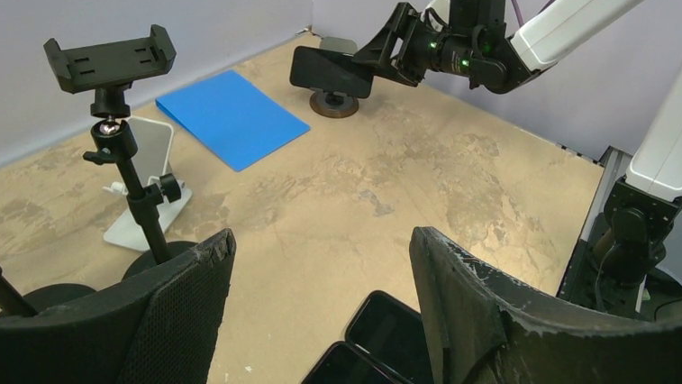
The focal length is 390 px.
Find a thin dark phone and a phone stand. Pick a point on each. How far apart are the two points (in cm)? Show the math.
Thin dark phone: pixel (324, 70), depth ≈ 67.0 cm
Phone stand: pixel (152, 132), depth ≈ 46.2 cm
Difference in the image plane ≈ 23.0 cm
Depth difference = 67.0 − 46.2 = 20.8 cm
Total distance = √(difference in the image plane² + depth difference²) = √(23.0² + 20.8²) = 31.0 cm
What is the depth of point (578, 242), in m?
0.55
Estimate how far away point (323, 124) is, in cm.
69.2
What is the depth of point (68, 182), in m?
0.54
